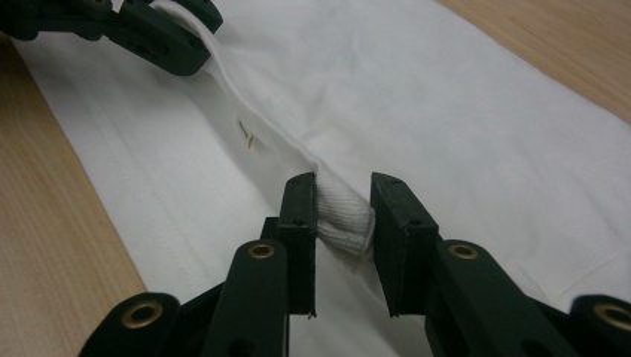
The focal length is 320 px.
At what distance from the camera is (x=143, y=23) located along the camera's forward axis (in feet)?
0.449

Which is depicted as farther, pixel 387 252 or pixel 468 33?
pixel 468 33

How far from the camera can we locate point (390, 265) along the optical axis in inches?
3.11

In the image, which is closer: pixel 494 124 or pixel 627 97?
pixel 494 124

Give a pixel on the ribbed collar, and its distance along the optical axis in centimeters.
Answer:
[343,213], 9.4 centimeters

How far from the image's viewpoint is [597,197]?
163 millimetres

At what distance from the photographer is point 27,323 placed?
4.41 inches

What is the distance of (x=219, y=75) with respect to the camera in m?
0.163

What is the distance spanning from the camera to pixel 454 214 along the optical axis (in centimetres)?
15.0

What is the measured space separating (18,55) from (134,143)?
0.304 ft

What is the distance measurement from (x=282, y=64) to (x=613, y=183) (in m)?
0.191

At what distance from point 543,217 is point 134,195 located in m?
0.188

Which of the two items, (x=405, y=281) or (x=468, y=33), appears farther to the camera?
(x=468, y=33)

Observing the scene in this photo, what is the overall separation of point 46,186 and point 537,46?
302 millimetres

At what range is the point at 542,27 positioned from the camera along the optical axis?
0.239m

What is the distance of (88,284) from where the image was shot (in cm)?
12.0

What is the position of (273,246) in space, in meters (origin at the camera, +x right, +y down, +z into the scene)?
(-0.009, 0.015, 0.070)

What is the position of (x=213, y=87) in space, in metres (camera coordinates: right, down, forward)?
(-0.055, -0.049, 0.175)
